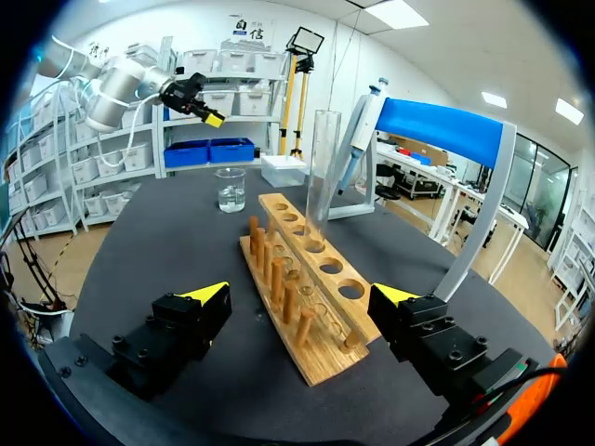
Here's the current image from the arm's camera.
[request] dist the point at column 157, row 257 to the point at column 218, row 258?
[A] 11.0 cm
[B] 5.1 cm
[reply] [A] 11.0 cm
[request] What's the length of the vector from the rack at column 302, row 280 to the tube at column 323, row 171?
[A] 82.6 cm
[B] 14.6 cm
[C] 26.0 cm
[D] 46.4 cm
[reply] [B] 14.6 cm
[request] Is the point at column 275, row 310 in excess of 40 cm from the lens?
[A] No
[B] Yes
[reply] [A] No
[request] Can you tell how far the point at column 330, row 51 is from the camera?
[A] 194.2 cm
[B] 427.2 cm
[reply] [A] 194.2 cm
